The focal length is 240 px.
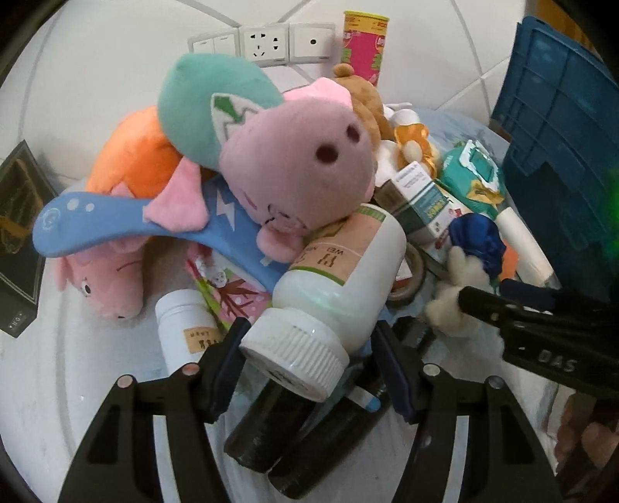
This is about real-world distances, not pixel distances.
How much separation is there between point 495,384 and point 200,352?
0.488ft

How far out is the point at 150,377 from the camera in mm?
147

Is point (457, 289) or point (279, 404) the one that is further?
point (457, 289)

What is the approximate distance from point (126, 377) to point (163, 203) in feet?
0.38

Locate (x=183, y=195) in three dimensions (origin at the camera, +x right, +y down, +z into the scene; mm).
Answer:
(-85, -45, 142)

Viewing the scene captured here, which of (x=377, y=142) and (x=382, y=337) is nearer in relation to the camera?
(x=382, y=337)

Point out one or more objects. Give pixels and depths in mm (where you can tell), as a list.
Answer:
- pig toy (298, 170): 94 mm
- black box (19, 240)
- small white jar (190, 329): 132 mm
- white bottle (341, 271): 98 mm

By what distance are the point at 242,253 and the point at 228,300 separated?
3.5cm

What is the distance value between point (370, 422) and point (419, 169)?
0.19 metres

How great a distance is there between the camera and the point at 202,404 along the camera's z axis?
0.198 ft

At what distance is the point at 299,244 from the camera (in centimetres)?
13.9

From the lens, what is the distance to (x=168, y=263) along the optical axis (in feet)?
0.66

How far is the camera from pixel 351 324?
9.1 cm

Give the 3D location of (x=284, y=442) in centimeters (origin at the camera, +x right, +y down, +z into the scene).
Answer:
(-1.5, 11.1, 11.5)

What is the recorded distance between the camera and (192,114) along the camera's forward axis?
0.11m

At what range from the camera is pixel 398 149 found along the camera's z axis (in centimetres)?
21.5

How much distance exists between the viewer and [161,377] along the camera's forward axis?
0.489 feet

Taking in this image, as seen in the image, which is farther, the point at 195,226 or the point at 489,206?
the point at 489,206
